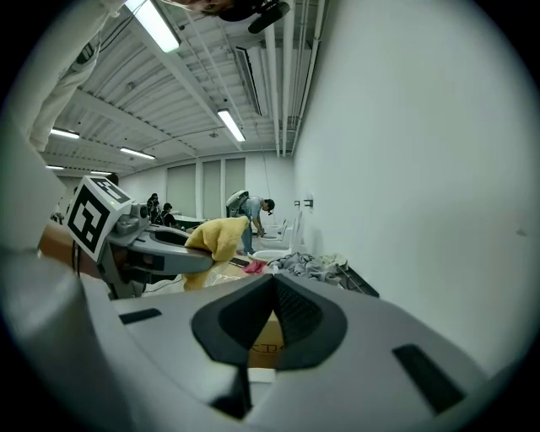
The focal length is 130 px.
How far is point column 249, row 141 beyond point column 212, row 309 as seen from the camera?
Options: 4.76 m | 2.96 m | 1.84 m | 7.66 m
2.96 m
Give the depth of point column 237, row 226 relative to the camera.
Options: 0.22 m | 0.15 m | 0.07 m | 0.10 m
0.15 m
how far away is point column 264, row 159 from the camera in this shot
Options: 3.37 m | 13.94 m | 28.36 m | 6.86 m
3.37 m
Tell me which of point column 352, row 273 and point column 208, row 197 sits nearer to the lens.
Options: point column 352, row 273 | point column 208, row 197
point column 352, row 273
